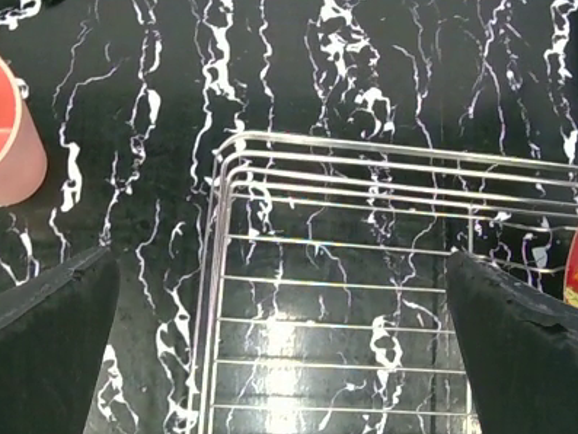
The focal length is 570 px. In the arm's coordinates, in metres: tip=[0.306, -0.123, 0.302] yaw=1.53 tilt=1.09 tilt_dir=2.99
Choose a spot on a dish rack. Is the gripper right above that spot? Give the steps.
Dish rack: at (334, 417)
Going straight down, the gripper lands at: (211, 297)
Error right in the picture ≈ 0.096 m
Error up in the picture ≈ -0.088 m
Picture right, in the arm's axes = (cos(yaw), sin(yaw)) = (cos(1.53), sin(1.53)) = (0.041, 0.999)
Picture up, in the arm's axes = (-sin(yaw), cos(yaw)) = (-0.999, 0.041)
Move = error right × picture right + error up × picture up = 0.096 × (0.041, 0.999) + (-0.088) × (-0.999, 0.041) = (0.092, 0.092) m
Goal = tip + move = (0.306, -0.123) + (0.092, 0.092) = (0.398, -0.031) m
Distance to move = √(0.092² + 0.092²) = 0.130 m
Lined up (within 0.02 m)? 0.130 ≥ 0.02, so no
